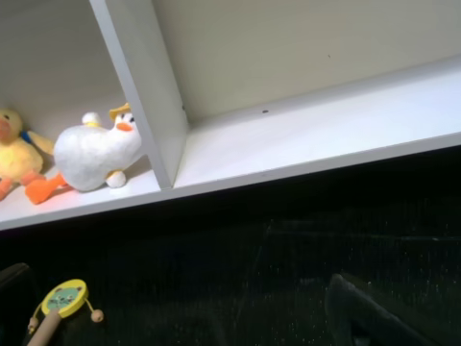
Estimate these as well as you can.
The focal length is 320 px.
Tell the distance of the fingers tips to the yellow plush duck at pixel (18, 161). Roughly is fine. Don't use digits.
Seventeen inches.
